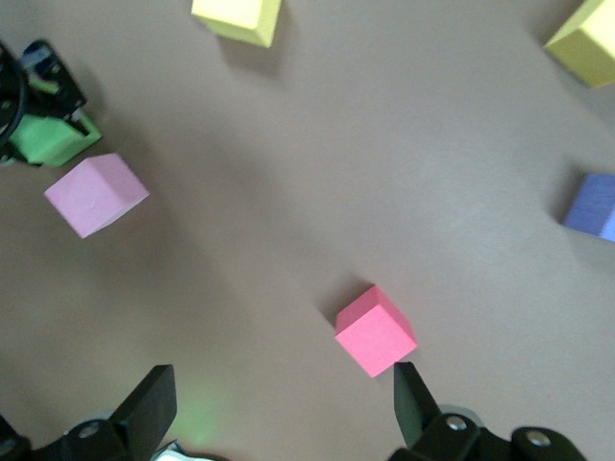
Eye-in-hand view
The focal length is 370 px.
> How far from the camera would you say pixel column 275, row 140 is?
about 411mm
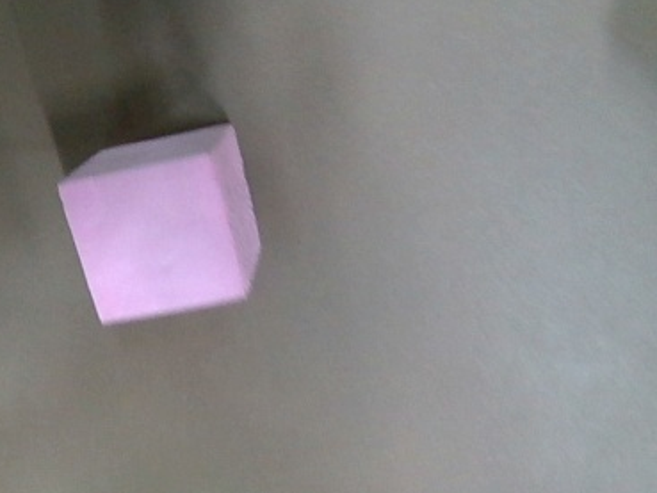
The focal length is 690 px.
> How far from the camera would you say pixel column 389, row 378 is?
about 347mm
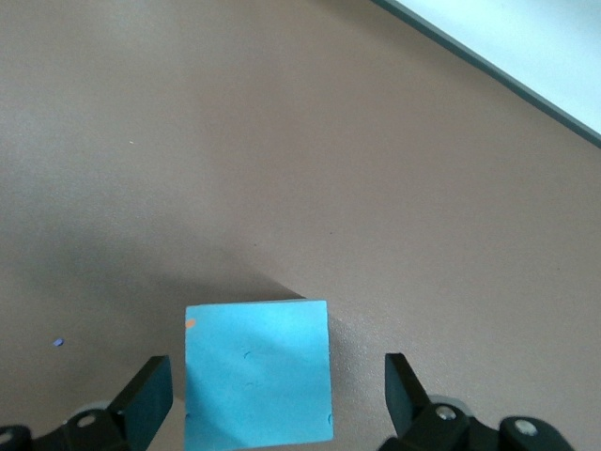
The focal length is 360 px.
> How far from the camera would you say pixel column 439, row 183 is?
about 244mm
